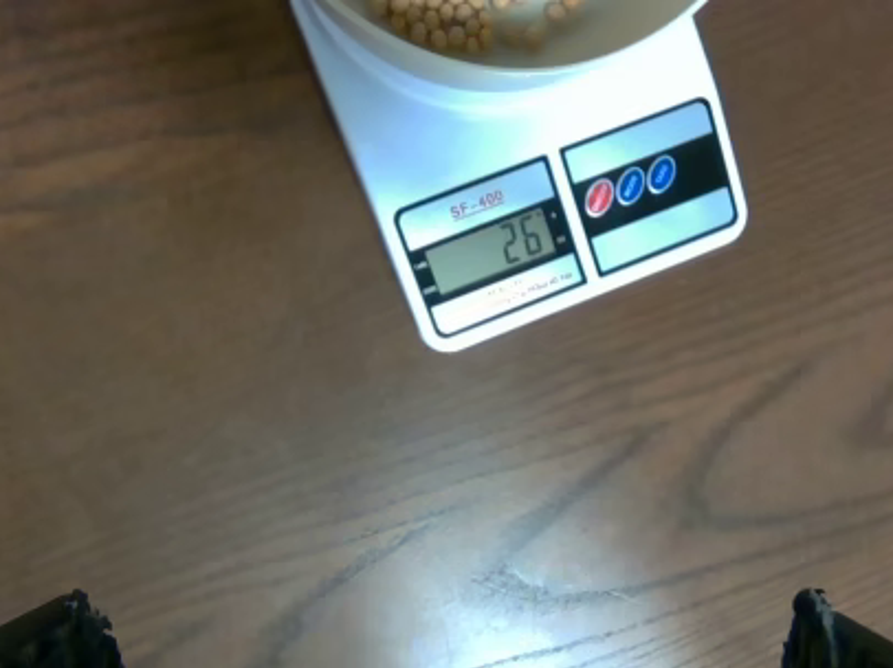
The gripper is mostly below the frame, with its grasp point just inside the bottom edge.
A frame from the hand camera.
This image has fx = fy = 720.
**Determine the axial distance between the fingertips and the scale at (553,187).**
About 22.8 centimetres, forward only.

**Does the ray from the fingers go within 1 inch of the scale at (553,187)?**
No

